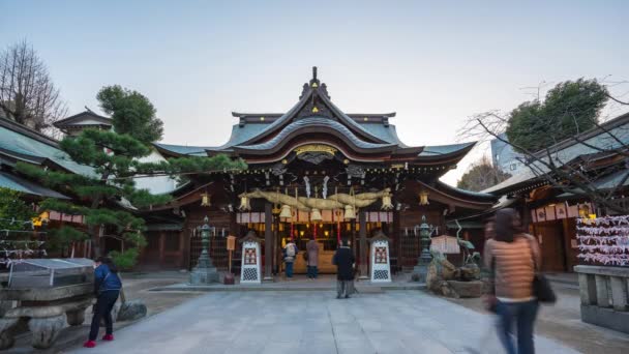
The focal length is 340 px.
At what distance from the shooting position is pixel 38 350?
5.45 metres

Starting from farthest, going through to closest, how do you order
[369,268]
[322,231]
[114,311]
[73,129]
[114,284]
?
[73,129] → [322,231] → [369,268] → [114,311] → [114,284]

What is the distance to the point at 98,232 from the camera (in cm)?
931

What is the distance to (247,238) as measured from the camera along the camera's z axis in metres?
13.7

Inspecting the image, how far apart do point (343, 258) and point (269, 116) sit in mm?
14841

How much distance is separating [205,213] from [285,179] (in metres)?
5.41

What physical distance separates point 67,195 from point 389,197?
49.9 feet

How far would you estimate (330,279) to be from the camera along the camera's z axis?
14789 mm

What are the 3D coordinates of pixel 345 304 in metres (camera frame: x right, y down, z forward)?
(0.84, 3.50, 9.40)

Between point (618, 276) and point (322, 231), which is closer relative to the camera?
point (618, 276)

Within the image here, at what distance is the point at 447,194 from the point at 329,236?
21.1ft

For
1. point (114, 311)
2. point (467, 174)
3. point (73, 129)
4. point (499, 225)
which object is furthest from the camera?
point (467, 174)

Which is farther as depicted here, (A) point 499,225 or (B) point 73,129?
(B) point 73,129

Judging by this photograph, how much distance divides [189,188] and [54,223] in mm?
6316

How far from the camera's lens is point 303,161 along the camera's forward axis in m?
14.7

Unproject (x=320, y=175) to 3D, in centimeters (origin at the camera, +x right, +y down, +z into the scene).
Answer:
(25, -7, 1507)

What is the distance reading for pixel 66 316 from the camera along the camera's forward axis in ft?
22.4

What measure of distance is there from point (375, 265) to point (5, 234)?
1126 centimetres

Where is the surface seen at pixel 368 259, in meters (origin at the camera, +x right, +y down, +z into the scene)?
(2.50, 3.79, 15.80)

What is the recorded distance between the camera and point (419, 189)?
650 inches

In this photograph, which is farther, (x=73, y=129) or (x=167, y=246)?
(x=73, y=129)

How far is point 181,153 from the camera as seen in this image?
16438 mm

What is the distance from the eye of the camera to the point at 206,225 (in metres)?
13.8
